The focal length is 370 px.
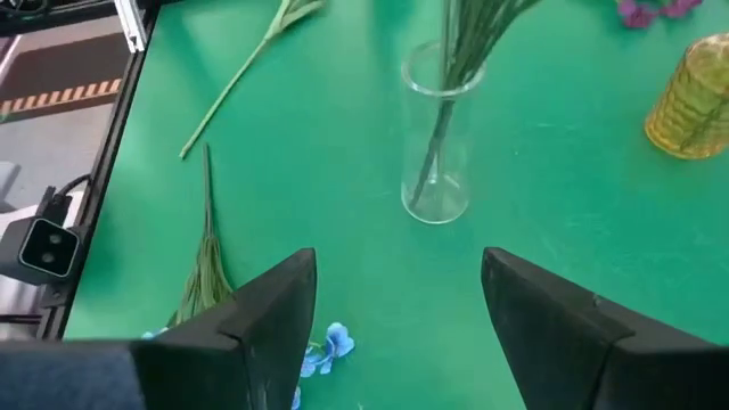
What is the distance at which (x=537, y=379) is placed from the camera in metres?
0.079

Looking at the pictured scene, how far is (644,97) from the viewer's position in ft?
1.150

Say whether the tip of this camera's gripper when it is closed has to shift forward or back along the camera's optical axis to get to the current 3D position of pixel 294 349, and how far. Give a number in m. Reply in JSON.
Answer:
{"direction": "back", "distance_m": 0.029}

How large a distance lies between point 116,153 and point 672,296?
53.4 cm

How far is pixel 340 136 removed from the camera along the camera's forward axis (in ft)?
1.241

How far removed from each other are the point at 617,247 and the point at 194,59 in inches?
20.11

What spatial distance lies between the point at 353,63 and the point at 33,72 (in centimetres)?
45.5

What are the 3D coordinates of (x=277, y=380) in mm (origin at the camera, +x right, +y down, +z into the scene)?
(-17, 34, 71)

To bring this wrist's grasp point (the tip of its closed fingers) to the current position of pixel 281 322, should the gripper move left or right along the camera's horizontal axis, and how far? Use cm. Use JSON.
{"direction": "left", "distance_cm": 2.6}

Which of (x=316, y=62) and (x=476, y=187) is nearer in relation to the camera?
(x=476, y=187)

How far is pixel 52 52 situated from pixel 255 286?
0.663 m

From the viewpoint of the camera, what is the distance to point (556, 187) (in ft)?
1.035

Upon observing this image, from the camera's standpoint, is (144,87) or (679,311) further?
(144,87)

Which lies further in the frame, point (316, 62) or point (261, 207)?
point (316, 62)

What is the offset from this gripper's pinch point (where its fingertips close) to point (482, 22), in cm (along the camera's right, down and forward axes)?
(4.6, -10.3, 6.3)

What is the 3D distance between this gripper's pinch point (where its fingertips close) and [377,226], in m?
0.211

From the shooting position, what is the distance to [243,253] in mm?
325

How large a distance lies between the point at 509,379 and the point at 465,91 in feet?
0.629

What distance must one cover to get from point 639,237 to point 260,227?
313 millimetres

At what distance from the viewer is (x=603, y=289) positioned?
0.881 feet

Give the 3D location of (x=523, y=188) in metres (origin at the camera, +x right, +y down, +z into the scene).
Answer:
(0.139, -0.012, 0.319)

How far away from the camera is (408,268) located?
11.71 inches

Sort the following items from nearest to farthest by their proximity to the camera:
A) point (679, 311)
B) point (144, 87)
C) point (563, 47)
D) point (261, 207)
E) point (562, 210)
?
point (679, 311)
point (562, 210)
point (261, 207)
point (563, 47)
point (144, 87)

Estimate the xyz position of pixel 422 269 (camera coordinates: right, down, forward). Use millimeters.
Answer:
(47, 53, 295)

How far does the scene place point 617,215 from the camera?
0.969ft

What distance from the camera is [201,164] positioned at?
38.4 cm

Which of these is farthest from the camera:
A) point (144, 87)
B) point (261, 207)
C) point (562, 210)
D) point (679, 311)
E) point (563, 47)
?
point (144, 87)
